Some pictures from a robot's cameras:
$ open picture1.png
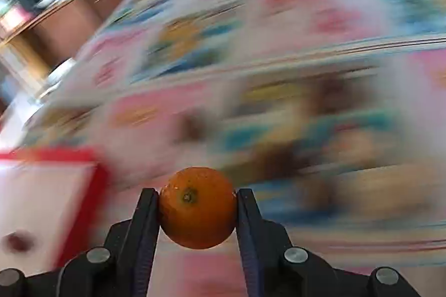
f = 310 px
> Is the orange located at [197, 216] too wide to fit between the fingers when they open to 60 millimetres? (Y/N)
N
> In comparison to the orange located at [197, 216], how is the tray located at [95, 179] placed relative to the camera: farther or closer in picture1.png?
farther
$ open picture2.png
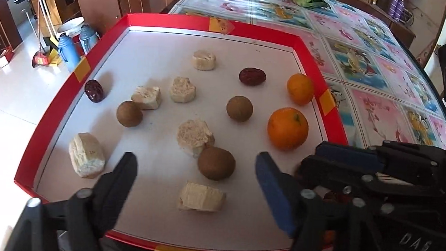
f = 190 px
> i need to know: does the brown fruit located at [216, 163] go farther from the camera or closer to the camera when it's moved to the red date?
farther
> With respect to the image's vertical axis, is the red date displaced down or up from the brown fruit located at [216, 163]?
up
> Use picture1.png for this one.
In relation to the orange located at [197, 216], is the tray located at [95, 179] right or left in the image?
left
